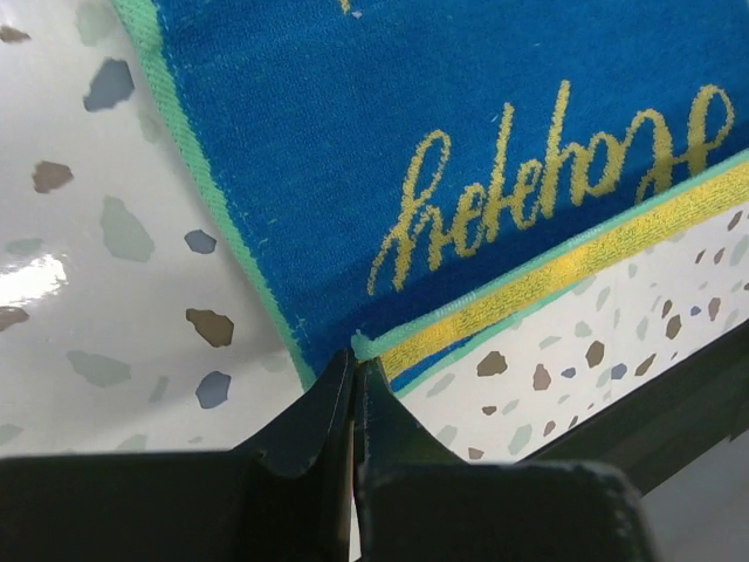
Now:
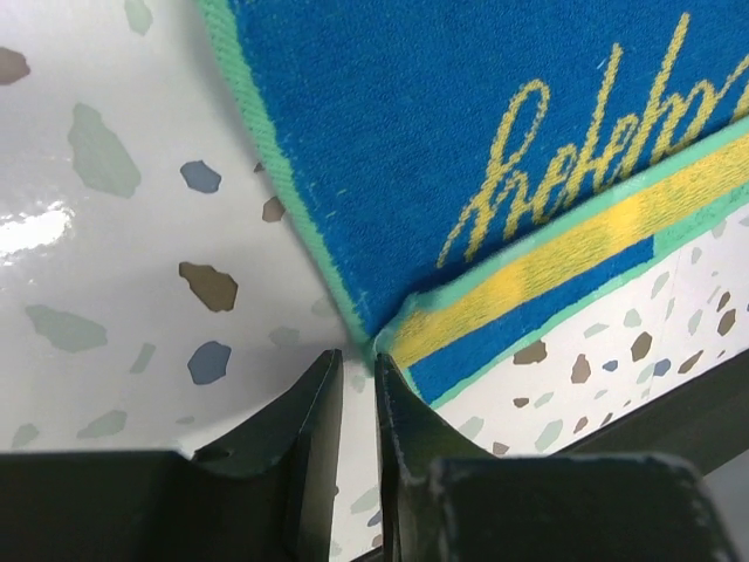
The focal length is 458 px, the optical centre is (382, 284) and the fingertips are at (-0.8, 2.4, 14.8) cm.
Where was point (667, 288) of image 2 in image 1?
[611, 301]
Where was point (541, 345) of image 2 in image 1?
[500, 358]
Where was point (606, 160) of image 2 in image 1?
[520, 198]
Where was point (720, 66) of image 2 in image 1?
[613, 120]
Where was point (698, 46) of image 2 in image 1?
[584, 105]
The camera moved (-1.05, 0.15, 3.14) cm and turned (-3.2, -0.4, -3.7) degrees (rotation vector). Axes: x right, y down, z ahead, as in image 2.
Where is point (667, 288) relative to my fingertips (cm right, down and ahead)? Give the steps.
In image 1: (611, 301)
Lens distortion: small
Corrected for the turn = (611, 301) rotated by (3.2, 0.4, 3.7) degrees = (614, 290)
Parallax in x = 614 - 667 = -53 px
Pixels from centre = 614 - 382 = 232 px
Depth = (focal length · move right - pixels from centre · move ahead) / parallax = (458 · (-1.05) - 232 · 3.14) / (-53) = (-480.9 - 728.48) / (-53) = -1209.38 / (-53) = 22.8 cm
Right of the camera ≈ 14.4 cm
Down from the camera ≈ 0.2 cm
Offset = (right, down, depth) - fingertips = (14.4, 0.2, 22.8) - (-0.8, 2.4, 14.8) = (15.2, -2.2, 8.0) cm
Between the fingers? no
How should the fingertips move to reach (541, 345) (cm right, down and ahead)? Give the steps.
In image 1: (500, 358)
Lens distortion: small
Corrected for the turn = (500, 358) rotated by (3.2, 0.4, 3.7) degrees = (498, 340)
Parallax in x = 498 - 541 = -43 px
Pixels from centre = 498 - 382 = 116 px
Depth = (focal length · move right - pixels from centre · move ahead) / parallax = (458 · (-1.05) - 116 · 3.14) / (-43) = (-480.9 - 364.24) / (-43) = -845.14 / (-43) = 19.7 cm
Right of the camera = (x - centre x) · depth / focal length = (541 - 382) · 19.7 / 458 = 6.8 cm
Down from the camera = (y - centre y) · depth / focal length = (345 - 284) · 19.7 / 458 = 2.6 cm
Offset = (right, down, depth) - fingertips = (6.8, 2.6, 19.7) - (-0.8, 2.4, 14.8) = (7.6, 0.2, 4.9) cm
Between the fingers? no
